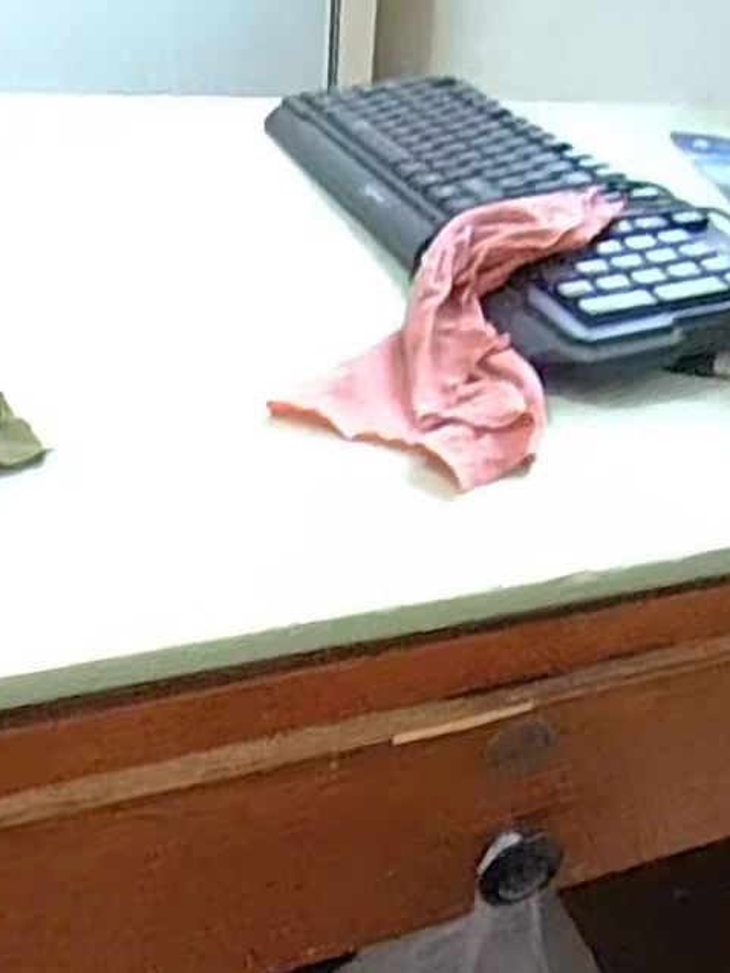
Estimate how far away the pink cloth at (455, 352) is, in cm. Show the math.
Opposite edges: (585, 191), (464, 493)
Actual size ~ 14.5 cm
Size in pixels = sqrt((585 - 464)**2 + (493 - 191)**2) = 325 px
Focal length ~ 1090 px
Distance = focal length * actual size / size in pixels = 1090 * 14.5 / 325 = 48.6 cm
